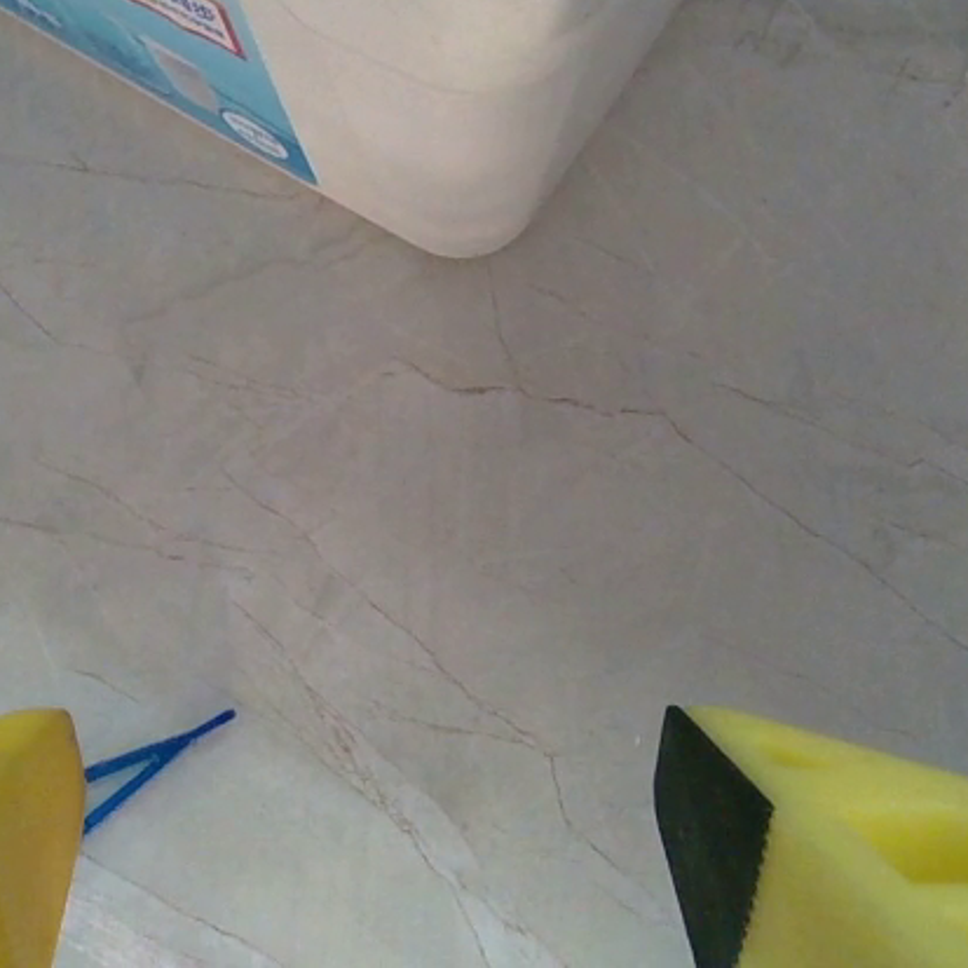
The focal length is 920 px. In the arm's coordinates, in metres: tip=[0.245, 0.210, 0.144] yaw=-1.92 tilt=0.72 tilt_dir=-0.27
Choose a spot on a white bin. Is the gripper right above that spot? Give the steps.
White bin: pixel (408, 19)
Spot straight below the gripper: (405, 693)
Offset right in the picture ≈ 0.006 m
Offset up in the picture ≈ 0.094 m
Picture right, in the arm's axes = (cos(yaw), sin(yaw)) = (cos(-1.92), sin(-1.92)) = (-0.342, -0.940)
Picture up, in the arm's axes = (-sin(yaw), cos(yaw)) = (0.940, -0.342)
Move = offset right · picture right + offset up · picture up = 0.006 · (-0.342, -0.940) + 0.094 · (0.940, -0.342) = (0.086, -0.038) m
New position = tip + move = (0.245, 0.210) + (0.086, -0.038) = (0.331, 0.172) m
Length of the move = √(0.086² + (-0.038)²) = 0.094 m
Lined up (within 0.02 m)? 0.094 ≥ 0.02, so no
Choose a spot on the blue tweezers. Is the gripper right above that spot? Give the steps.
Blue tweezers: pixel (155, 758)
Spot straight below the gripper: (405, 693)
Offset right in the picture ≈ -0.060 m
Offset up in the picture ≈ -0.014 m
Picture right, in the arm's axes = (cos(yaw), sin(yaw)) = (cos(-1.92), sin(-1.92)) = (-0.342, -0.940)
Picture up, in the arm's axes = (-sin(yaw), cos(yaw)) = (0.940, -0.342)
Move = offset right · picture right + offset up · picture up = -0.060 · (-0.342, -0.940) + (-0.014) · (0.940, -0.342) = (0.007, 0.061) m
New position = tip + move = (0.245, 0.210) + (0.007, 0.061) = (0.252, 0.271) m
Length of the move = √(0.007² + 0.061²) = 0.061 m
Lined up (within 0.02 m)? 0.061 ≥ 0.02, so no
